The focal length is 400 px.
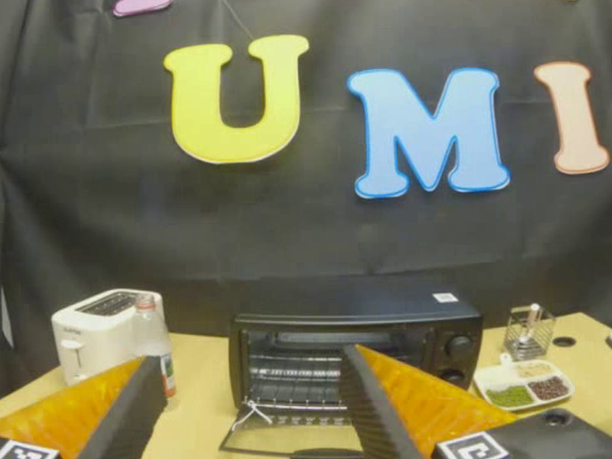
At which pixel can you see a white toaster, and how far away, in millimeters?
(99, 331), 538 millimeters

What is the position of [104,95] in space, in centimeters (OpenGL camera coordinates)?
(-52.0, 39.1, -86.7)

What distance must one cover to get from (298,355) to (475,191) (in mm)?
559

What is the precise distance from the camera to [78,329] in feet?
1.758

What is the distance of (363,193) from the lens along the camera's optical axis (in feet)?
2.834

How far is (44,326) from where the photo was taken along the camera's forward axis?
2.992ft

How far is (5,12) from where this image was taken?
749mm

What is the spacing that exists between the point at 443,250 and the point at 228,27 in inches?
31.68

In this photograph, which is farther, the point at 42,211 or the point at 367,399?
the point at 42,211

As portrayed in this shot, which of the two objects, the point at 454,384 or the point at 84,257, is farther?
the point at 84,257

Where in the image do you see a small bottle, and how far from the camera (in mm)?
(154, 340), 543 mm

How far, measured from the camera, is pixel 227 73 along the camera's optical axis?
858 mm

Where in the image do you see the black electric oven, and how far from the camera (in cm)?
(347,319), 53.1 cm

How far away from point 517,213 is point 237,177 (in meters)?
0.674

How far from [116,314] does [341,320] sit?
1.229ft

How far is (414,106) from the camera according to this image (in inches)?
33.38

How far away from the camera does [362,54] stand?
84.3cm

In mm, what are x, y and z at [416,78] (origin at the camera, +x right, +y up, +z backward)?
(275, 393, -843)

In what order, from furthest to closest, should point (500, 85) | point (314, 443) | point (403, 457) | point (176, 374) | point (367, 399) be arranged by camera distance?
point (500, 85), point (176, 374), point (314, 443), point (367, 399), point (403, 457)

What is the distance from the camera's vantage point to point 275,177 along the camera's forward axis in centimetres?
86.7
